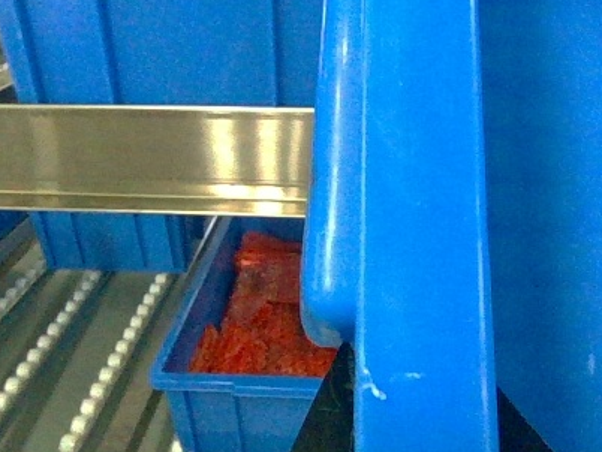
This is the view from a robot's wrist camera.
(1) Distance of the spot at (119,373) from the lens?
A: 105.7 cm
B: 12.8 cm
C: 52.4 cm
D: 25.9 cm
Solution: A
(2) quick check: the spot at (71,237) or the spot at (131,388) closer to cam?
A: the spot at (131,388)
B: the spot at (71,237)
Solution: A
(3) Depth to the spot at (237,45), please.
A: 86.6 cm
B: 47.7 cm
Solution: B
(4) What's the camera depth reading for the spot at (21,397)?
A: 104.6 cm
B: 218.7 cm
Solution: A
